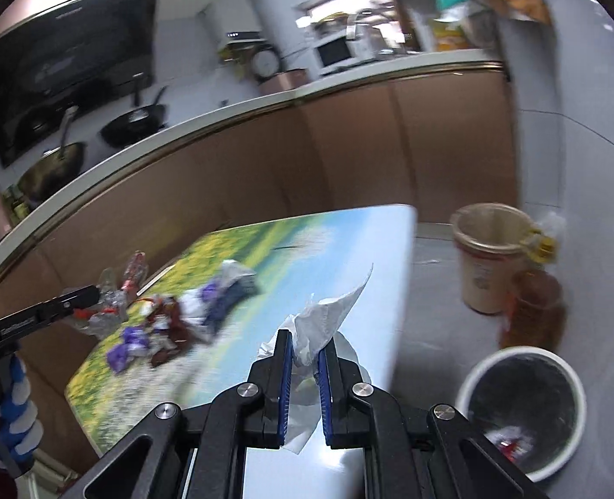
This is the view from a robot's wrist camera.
Point to a white tissue, then give the depth in millimetres.

(320, 316), 105 millimetres

